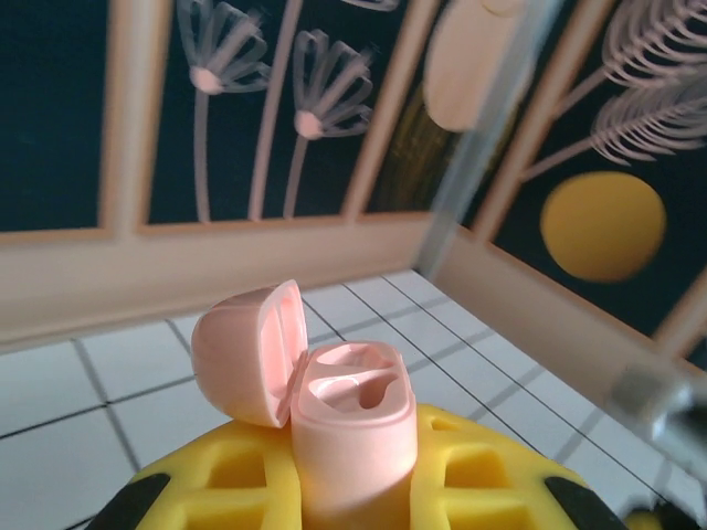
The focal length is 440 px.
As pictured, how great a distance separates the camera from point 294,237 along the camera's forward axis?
65.2 cm

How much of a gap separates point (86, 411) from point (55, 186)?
210 mm

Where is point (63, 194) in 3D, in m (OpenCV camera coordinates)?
(-0.274, -0.069, 0.412)

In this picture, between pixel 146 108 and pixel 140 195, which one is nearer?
pixel 146 108

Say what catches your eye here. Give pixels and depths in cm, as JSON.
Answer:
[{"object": "pink charging case", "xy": [354, 432], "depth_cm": 6.2}]

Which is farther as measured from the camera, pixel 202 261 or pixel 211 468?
pixel 202 261

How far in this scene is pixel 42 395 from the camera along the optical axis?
392 mm

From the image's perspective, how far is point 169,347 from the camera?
1.618 ft

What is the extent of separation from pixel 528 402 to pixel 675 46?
543 millimetres

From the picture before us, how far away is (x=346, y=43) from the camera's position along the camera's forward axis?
0.531 meters

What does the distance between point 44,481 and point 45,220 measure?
23.2cm

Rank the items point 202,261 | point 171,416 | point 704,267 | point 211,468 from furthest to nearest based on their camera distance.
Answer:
point 704,267, point 202,261, point 171,416, point 211,468

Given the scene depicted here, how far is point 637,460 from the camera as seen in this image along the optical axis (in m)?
0.580

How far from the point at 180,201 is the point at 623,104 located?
65.7 cm

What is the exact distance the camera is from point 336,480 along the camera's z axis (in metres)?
0.064

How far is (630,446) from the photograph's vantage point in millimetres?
600

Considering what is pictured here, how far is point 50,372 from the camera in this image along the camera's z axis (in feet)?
1.365

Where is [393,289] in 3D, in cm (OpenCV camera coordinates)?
(7.6, 4.0, 78.2)
